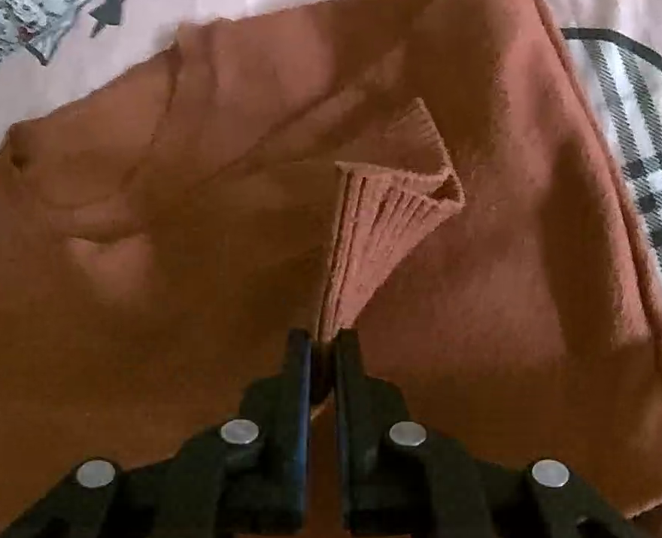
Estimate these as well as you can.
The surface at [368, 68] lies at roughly one hundred seventy-two millimetres from the camera.
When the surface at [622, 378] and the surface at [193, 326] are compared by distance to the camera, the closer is the surface at [622, 378].
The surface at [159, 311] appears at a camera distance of one hundred eighty-five millimetres.
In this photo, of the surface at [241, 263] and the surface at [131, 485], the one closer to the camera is the surface at [131, 485].
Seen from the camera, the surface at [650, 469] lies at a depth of ninety-six millimetres.
